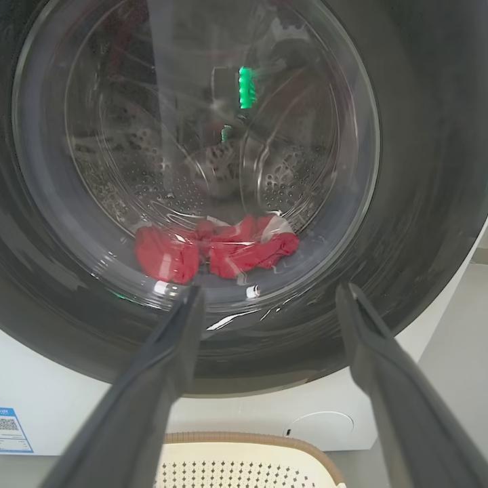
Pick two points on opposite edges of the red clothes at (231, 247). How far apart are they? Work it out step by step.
Physical span ~ 17.8 cm
Edges: (137, 258), (298, 240)
Span in the image = sqrt((298 - 137)**2 + (258 - 240)**2) = 162 px
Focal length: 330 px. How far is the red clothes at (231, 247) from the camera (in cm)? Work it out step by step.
Depth = focal length * physical span / span in the image = 330 * 17.8 / 162 = 36.3 cm
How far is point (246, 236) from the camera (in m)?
0.393
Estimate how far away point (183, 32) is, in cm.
26.0
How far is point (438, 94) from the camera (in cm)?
23.5
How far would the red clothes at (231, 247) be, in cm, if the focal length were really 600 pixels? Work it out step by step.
Depth = focal length * physical span / span in the image = 600 * 17.8 / 162 = 65.9 cm
